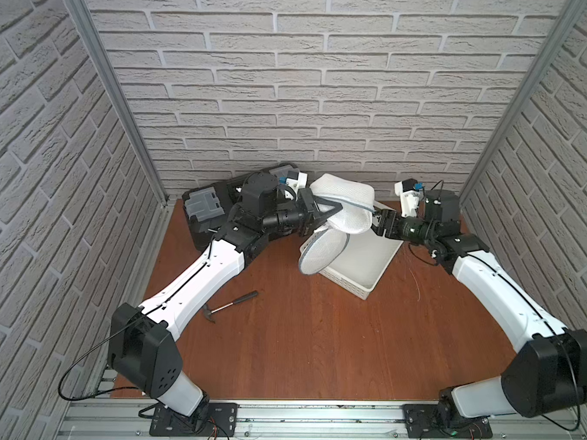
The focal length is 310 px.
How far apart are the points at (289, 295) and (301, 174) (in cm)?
41.7
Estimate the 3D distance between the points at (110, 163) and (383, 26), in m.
0.845
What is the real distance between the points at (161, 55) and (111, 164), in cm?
34.7
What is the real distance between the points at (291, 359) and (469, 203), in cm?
90.6
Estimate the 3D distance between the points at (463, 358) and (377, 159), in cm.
68.3
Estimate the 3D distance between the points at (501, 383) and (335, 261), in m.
0.460
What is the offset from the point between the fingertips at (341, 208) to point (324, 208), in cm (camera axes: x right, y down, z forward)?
-3.9, 0.0, -0.1
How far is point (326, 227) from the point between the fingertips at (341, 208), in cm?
5.9
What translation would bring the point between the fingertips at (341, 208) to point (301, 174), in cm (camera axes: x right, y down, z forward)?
-8.9, -8.0, 2.2
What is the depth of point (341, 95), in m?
0.950
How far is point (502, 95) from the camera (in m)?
0.944
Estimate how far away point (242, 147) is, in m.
1.092
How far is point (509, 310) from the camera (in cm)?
47.8
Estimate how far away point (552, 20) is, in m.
0.789
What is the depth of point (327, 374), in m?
0.828
